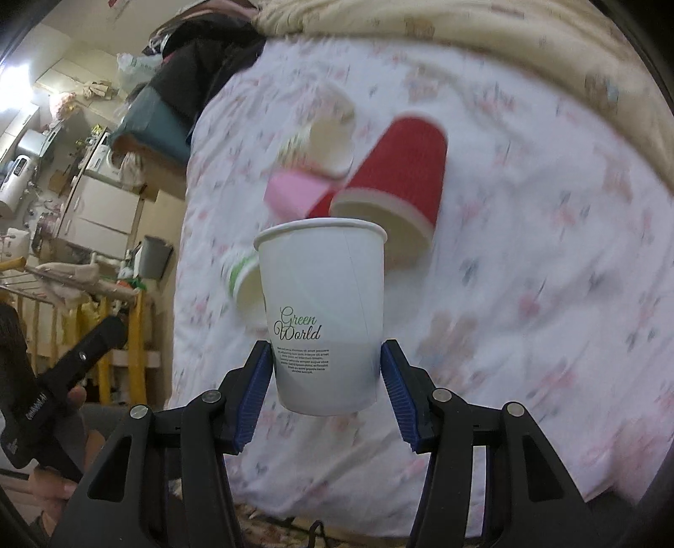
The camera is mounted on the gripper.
Query: I'm trying to figure out if point (116, 285) or the white cup near (322, 312) is closer to the camera. Which? Answer in JSON.
Result: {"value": "white cup near (322, 312)"}
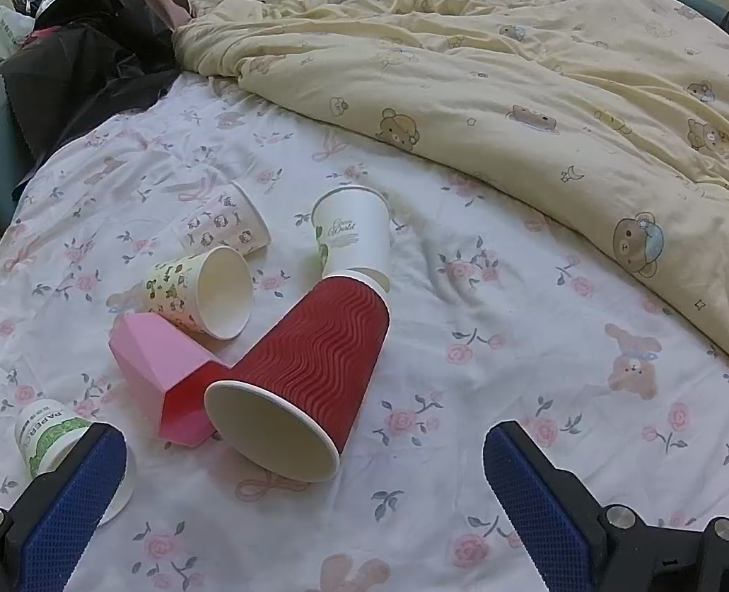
Query: I'm trying to figure out if the cream bear-print duvet near (605, 101) or the pink cup near (163, 373) is closer to the camera. Which? Answer in JSON.
Result: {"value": "pink cup"}
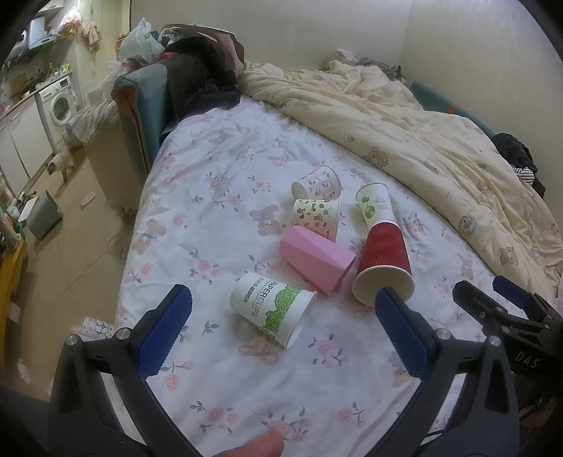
Query: I'm trying to figure out if the pink faceted cup near (317, 258) or the teal chair near (140, 102) is closer to the camera. Which? Answer in JSON.
Result: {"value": "pink faceted cup"}
